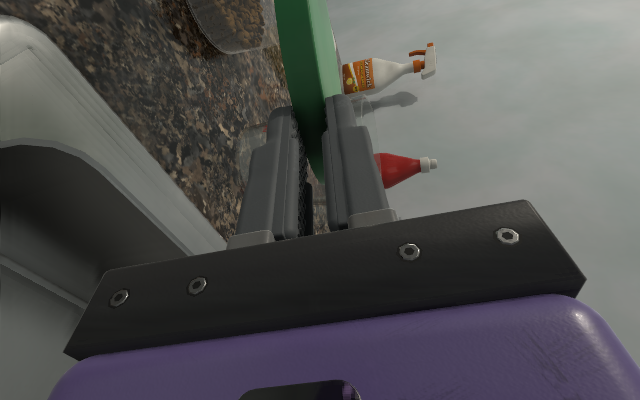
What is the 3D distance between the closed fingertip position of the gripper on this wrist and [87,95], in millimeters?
152

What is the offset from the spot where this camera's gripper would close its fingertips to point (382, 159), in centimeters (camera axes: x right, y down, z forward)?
(12.3, -4.6, 48.2)

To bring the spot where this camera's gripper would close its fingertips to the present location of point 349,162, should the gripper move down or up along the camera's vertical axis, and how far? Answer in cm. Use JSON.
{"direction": "down", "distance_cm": 2.1}

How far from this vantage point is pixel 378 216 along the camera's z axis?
0.081 metres

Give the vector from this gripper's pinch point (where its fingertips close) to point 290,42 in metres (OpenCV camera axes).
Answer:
(-0.010, -0.030, -0.020)

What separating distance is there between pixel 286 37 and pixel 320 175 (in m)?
0.068

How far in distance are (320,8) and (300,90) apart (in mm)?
67

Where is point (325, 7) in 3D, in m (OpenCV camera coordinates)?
(0.003, -0.122, 0.206)

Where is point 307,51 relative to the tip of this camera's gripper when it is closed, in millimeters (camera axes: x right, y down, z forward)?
(-3, -26, -20)

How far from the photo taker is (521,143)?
706 mm

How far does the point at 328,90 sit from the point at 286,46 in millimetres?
34

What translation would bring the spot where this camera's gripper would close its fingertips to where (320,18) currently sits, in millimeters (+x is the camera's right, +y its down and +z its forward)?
(2, -59, 15)

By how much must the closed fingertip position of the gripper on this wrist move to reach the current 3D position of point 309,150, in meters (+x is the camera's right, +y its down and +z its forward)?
(-0.003, 0.010, 0.003)

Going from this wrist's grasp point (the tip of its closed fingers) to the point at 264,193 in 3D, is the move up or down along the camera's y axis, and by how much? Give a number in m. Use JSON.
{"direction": "down", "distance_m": 0.031}

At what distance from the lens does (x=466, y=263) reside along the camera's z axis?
5.8 centimetres

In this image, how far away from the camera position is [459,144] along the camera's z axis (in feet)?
2.495

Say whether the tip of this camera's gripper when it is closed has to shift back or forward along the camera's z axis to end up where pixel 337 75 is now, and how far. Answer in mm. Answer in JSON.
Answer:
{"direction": "forward", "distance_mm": 85}

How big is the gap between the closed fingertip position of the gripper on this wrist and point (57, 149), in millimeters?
151

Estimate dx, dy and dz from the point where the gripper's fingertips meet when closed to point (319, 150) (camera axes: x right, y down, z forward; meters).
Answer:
(0.002, 0.010, 0.003)

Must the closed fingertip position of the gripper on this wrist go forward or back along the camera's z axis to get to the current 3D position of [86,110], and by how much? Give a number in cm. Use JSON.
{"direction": "forward", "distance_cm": 4.9}
